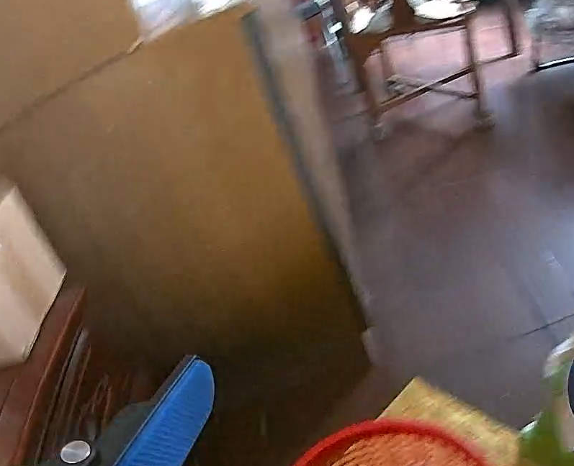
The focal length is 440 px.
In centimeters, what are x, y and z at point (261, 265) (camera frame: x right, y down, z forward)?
(-4.2, 5.1, 71.6)

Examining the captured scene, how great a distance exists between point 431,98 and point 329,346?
1.41 metres

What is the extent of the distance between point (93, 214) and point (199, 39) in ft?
1.04

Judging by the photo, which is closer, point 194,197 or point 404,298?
point 194,197

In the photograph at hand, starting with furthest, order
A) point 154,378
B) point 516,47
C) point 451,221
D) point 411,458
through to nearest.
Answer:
point 516,47
point 451,221
point 154,378
point 411,458

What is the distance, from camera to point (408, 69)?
7.335 feet

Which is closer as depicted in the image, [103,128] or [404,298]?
[103,128]

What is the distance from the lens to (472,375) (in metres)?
0.75

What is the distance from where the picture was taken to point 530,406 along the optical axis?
642 millimetres

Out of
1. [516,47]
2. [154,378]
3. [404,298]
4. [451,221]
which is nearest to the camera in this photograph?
[154,378]

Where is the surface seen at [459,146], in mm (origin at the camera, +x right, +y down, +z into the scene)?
(582, -302, 1420)

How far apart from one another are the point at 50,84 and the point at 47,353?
368 millimetres

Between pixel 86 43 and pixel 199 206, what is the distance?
0.953 feet

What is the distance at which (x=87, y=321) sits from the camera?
0.67m

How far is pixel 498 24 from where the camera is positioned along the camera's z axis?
2489 mm

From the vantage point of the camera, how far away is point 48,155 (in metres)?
0.60

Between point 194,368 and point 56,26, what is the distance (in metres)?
0.59

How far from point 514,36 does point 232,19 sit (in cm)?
202.4

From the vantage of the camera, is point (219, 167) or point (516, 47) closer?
point (219, 167)

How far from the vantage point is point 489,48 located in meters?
2.15

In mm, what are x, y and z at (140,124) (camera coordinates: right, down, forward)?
(-209, -147, 584)

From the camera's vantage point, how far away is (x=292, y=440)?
789 mm

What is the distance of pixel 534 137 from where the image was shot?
129.8 centimetres
